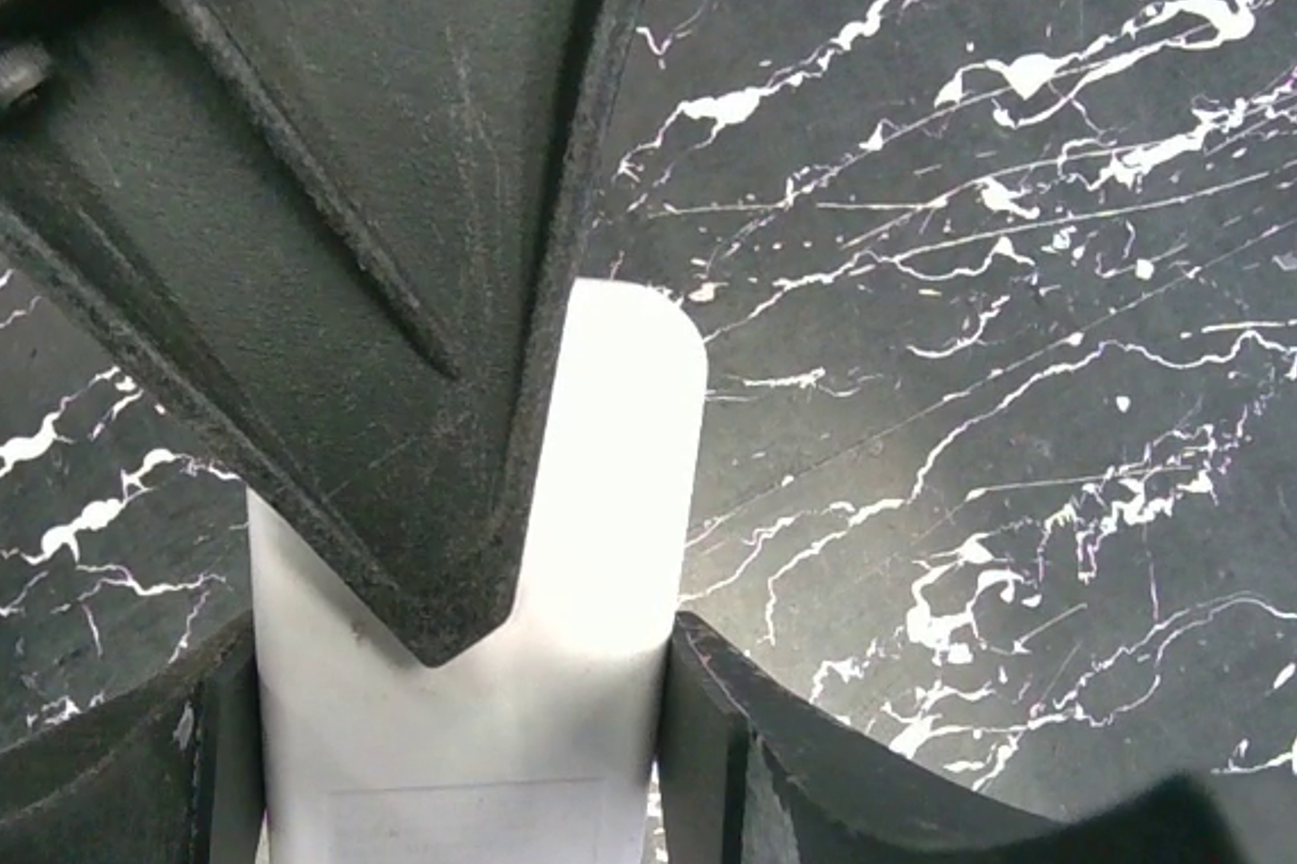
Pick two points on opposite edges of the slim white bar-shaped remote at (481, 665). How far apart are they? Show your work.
True span ≈ 5.0 cm
Edge pixels: (260, 665), (662, 665)
Span in pixels = 662 - 260 = 402 px
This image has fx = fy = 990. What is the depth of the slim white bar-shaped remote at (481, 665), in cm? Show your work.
Distance from the camera = focal length * true span / span in pixels = 990 * 5.0 / 402 = 12.3 cm
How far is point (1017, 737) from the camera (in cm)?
31.8
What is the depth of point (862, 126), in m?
0.34
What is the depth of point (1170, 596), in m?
0.32
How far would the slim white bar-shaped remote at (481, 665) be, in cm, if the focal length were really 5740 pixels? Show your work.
Distance from the camera = focal length * true span / span in pixels = 5740 * 5.0 / 402 = 71.4 cm
